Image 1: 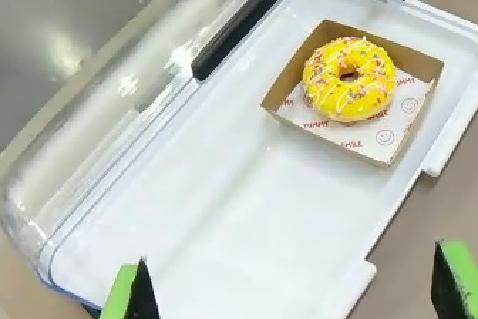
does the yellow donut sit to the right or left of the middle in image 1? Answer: right
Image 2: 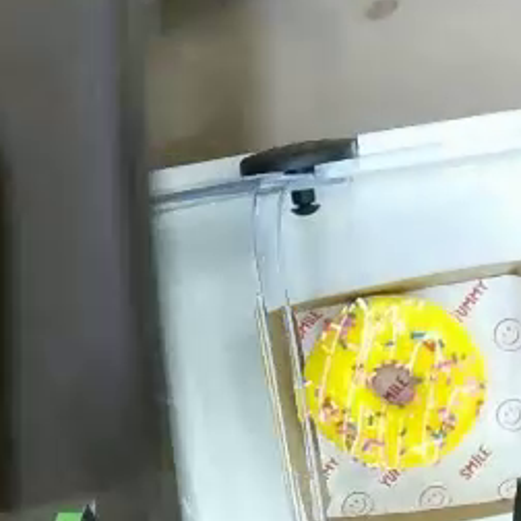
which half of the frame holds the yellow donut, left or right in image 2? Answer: right
